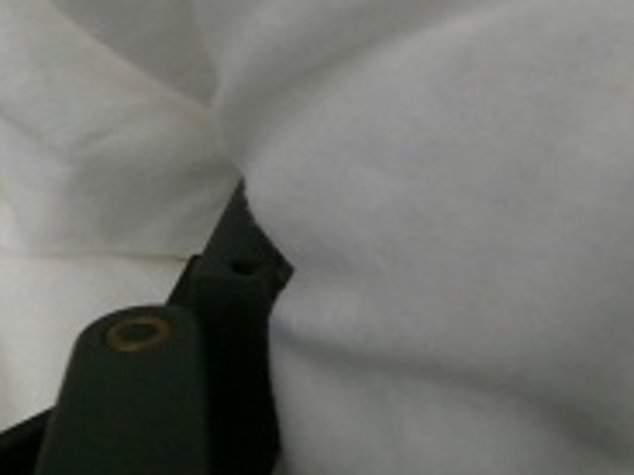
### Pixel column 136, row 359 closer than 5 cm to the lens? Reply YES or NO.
NO

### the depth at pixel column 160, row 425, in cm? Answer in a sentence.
The estimated depth of pixel column 160, row 425 from the camera is 7.1 cm.

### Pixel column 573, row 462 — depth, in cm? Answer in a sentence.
The estimated depth of pixel column 573, row 462 from the camera is 6.1 cm.

